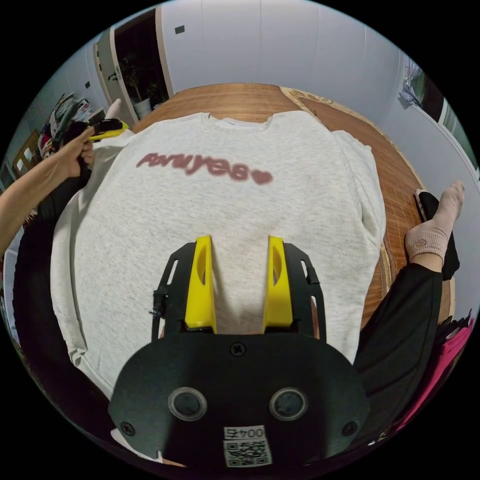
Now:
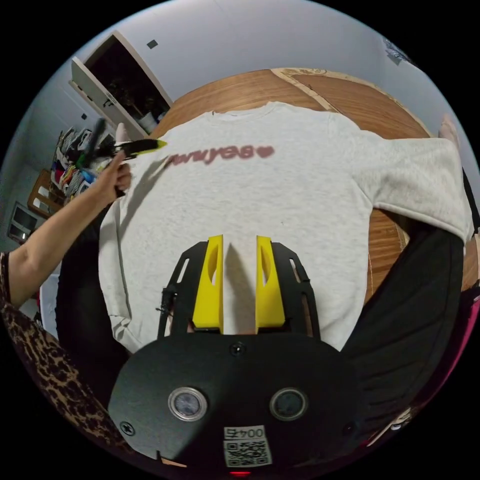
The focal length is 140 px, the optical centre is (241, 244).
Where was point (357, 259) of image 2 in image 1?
[346, 315]
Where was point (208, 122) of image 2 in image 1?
[201, 124]
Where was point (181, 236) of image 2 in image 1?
[144, 266]
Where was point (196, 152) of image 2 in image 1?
[179, 155]
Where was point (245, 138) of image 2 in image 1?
[239, 152]
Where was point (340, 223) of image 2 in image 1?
[335, 277]
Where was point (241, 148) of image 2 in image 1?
[233, 164]
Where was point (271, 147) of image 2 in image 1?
[269, 171]
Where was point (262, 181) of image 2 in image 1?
[255, 213]
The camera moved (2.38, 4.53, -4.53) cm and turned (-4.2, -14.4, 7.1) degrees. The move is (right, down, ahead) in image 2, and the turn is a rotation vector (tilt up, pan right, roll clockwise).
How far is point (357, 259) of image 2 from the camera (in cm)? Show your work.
In image 1: (346, 315)
Lens distortion: too large to triangulate
Estimated depth ≈ 15.3 cm
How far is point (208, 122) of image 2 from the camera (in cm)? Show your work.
In image 1: (201, 124)
Lens distortion: too large to triangulate
Estimated depth ≈ 34.0 cm
